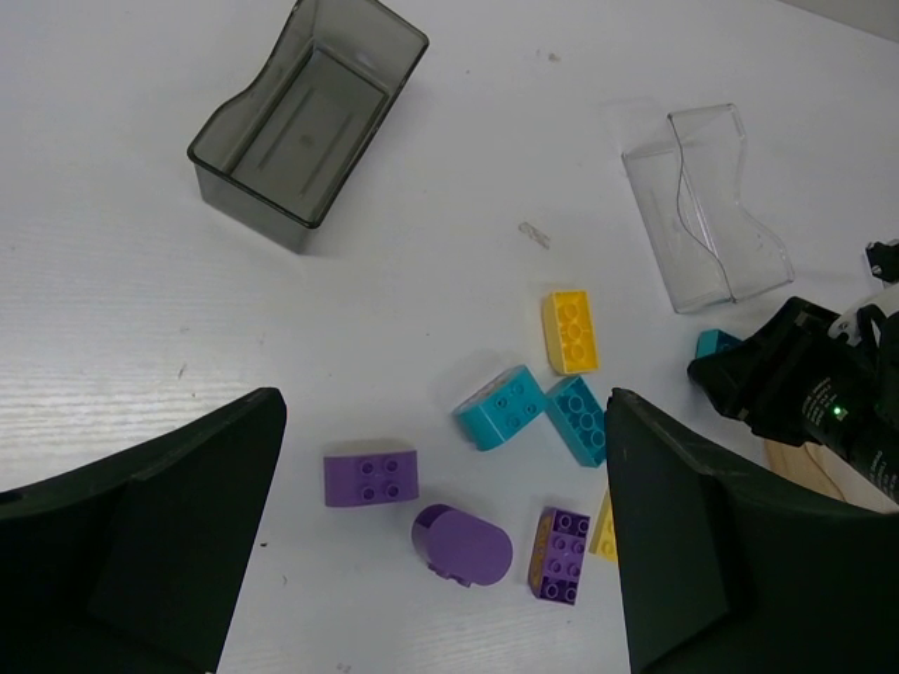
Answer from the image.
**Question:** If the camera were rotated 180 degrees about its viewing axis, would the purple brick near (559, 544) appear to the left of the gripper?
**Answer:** Yes.

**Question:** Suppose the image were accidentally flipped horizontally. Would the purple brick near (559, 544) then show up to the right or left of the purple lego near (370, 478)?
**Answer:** Left.

